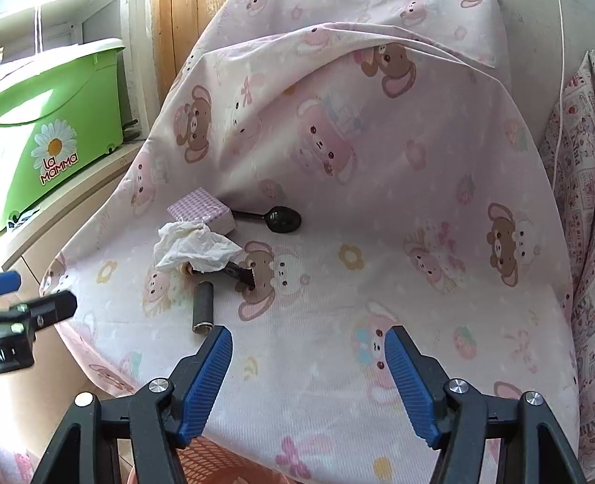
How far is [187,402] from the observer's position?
6.7 centimetres

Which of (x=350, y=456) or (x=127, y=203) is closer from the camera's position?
(x=350, y=456)

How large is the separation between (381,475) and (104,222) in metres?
0.36

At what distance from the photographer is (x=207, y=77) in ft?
0.96

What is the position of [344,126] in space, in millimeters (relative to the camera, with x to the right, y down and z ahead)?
(40, -102, 229)

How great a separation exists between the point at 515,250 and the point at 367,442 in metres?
0.25

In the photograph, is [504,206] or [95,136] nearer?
[504,206]

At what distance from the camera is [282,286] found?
24.1cm

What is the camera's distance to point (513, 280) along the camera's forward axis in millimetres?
234

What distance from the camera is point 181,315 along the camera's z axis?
0.22 meters

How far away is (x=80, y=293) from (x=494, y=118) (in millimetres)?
454

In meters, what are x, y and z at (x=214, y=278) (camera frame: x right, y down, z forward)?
(-0.077, 0.033, 0.250)

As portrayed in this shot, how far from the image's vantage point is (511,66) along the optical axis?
246 millimetres

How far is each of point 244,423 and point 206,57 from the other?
38.4 cm

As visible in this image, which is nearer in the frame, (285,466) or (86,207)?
(285,466)

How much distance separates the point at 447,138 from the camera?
0.21 m

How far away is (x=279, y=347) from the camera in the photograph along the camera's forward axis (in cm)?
19.3

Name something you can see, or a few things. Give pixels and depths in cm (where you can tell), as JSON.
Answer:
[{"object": "crumpled white tissue", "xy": [196, 246], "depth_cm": 23.8}, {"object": "dark cylinder", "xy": [203, 308], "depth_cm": 20.9}, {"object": "pink bear-print sheet", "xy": [400, 269], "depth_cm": 25.5}, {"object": "pink checked packet", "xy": [203, 212], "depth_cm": 28.2}, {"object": "green La Mamma bin", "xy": [37, 142]}, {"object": "black spoon", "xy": [280, 219], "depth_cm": 30.1}]
